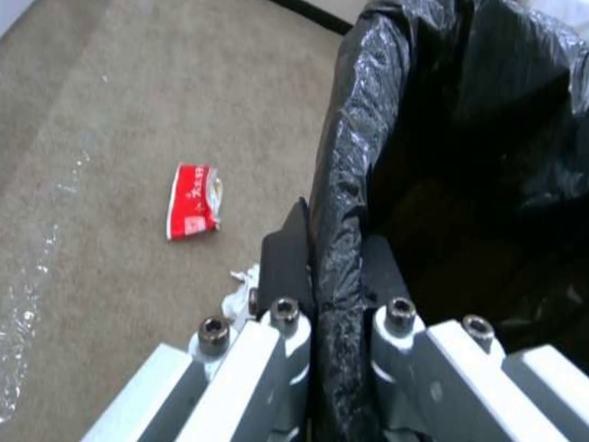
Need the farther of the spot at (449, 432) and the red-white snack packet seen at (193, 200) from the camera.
The red-white snack packet seen at (193, 200).
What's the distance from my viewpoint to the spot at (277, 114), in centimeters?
About 103.8cm.
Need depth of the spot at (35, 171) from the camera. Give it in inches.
About 24.0in.
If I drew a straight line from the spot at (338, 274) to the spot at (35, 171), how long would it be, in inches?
About 27.6in.
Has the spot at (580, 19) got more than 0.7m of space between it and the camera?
Yep.
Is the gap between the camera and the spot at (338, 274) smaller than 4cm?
Nope.
